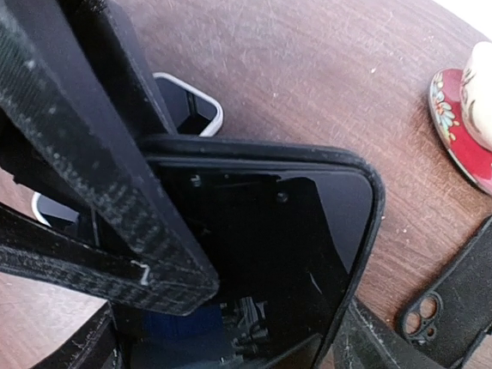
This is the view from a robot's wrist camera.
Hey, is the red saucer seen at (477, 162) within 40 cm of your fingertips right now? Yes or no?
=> Yes
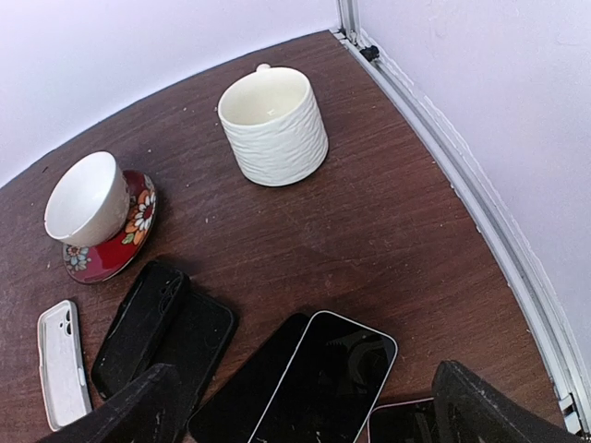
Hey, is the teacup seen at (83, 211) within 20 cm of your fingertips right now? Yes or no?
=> No
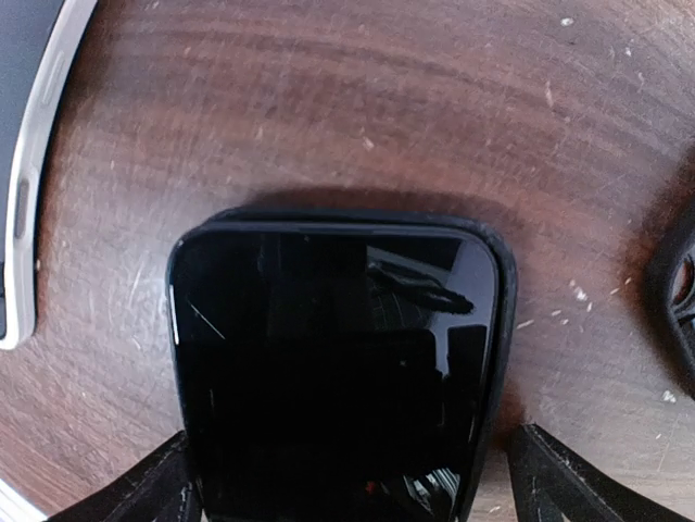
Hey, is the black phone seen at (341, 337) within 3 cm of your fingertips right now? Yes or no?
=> No
